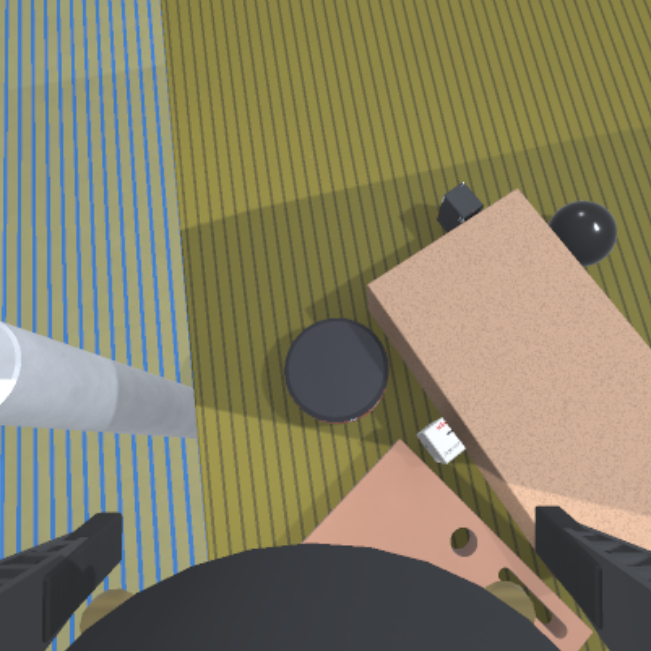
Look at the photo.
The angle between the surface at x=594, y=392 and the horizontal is 0°.
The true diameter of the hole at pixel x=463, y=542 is 0.02 meters.
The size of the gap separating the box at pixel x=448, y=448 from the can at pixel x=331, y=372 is 0.04 meters.
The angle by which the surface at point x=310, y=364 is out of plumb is 90°.
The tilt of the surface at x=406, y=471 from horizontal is 0°.
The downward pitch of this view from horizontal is 76°.
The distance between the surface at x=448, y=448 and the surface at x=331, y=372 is 0.11 meters.
